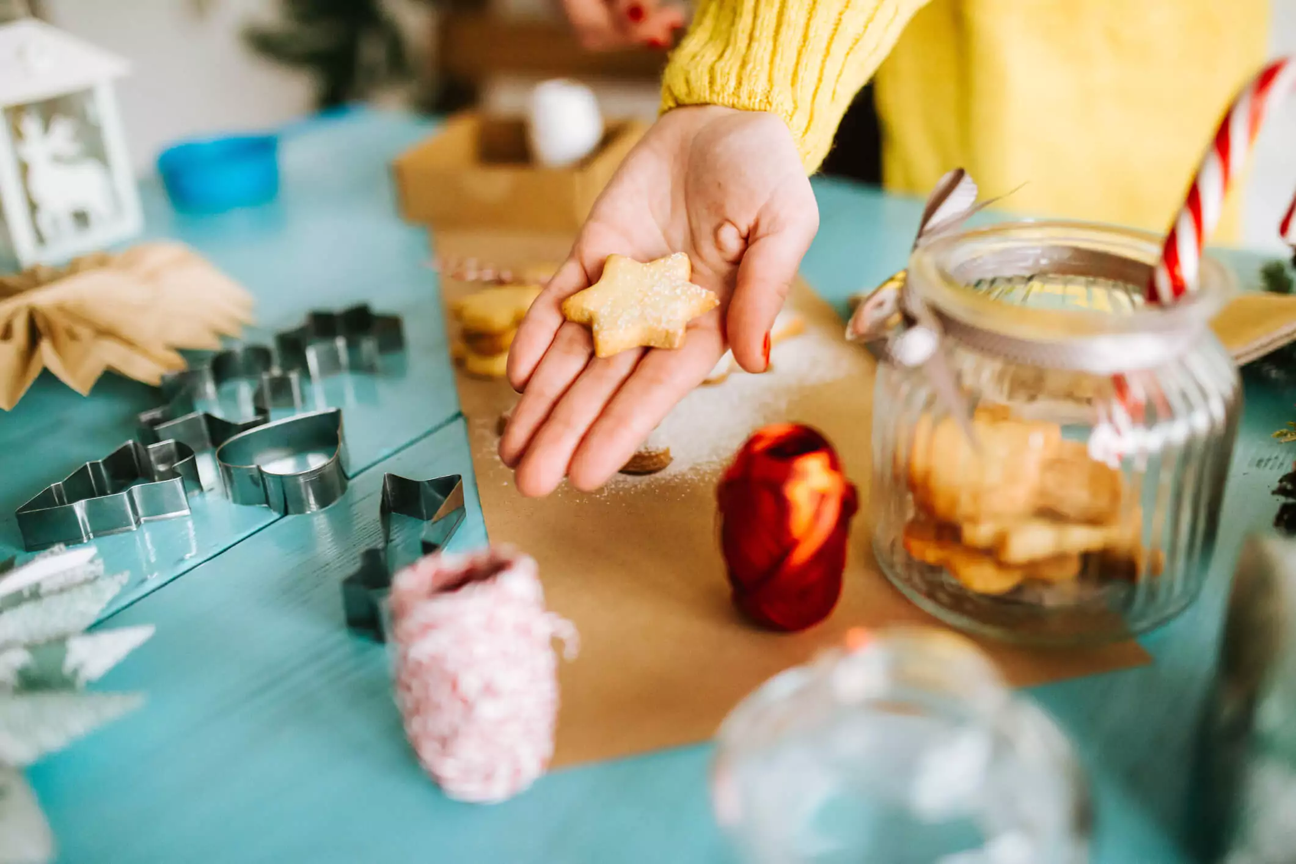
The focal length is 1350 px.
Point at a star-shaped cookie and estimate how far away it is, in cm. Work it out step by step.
Position in the image: (639, 305)
Endpoints: (566, 319), (712, 292)
Span in pixels = sqrt((712 - 566)^2 + (319 - 292)^2) = 148 px
Real span: about 6.7 cm
Distance = focal length * real span / span in pixels = 1350 * 6.7 / 148 = 61.1 cm
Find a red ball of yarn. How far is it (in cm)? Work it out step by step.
Position in the image: (784, 525)
Endpoints: (784, 629), (787, 424)
Span in pixels = sqrt((787 - 784)^2 + (629 - 424)^2) = 205 px
Real span: about 7.2 cm
Distance = focal length * real span / span in pixels = 1350 * 7.2 / 205 = 47.4 cm
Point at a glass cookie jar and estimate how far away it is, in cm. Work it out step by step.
Position in the image: (1051, 435)
Endpoints: (1040, 641), (1063, 222)
Span in pixels = sqrt((1063 - 1040)^2 + (641 - 222)^2) = 420 px
Real span: about 15.0 cm
Distance = focal length * real span / span in pixels = 1350 * 15.0 / 420 = 48.2 cm
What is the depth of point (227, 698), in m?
0.487
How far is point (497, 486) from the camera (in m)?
0.597
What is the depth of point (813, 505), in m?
0.463
